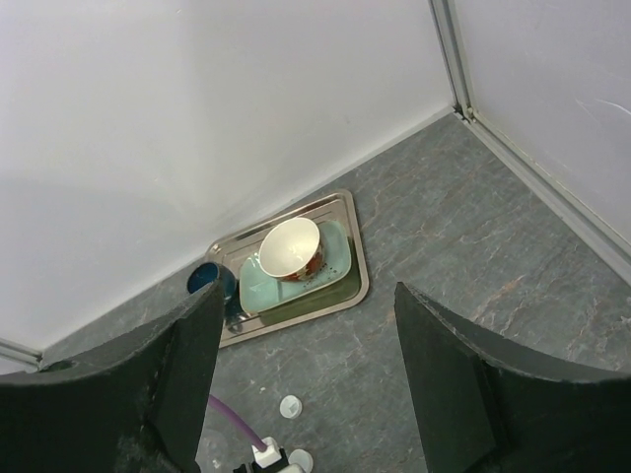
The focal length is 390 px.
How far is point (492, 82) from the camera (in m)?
0.63
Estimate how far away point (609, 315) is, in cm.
43.4
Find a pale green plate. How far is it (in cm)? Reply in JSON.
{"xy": [261, 293], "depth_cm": 69.3}
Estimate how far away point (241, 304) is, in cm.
70.0
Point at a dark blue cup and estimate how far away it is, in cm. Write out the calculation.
Location: (209, 271)
Edge pixels: (191, 274), (236, 287)
Size in pixels = sqrt((236 - 191)^2 + (287 - 274)^2) = 47 px
Actual size ≈ 9.1 cm
Depth = focal length * actual size / size in pixels = 390 * 9.1 / 47 = 75.5 cm
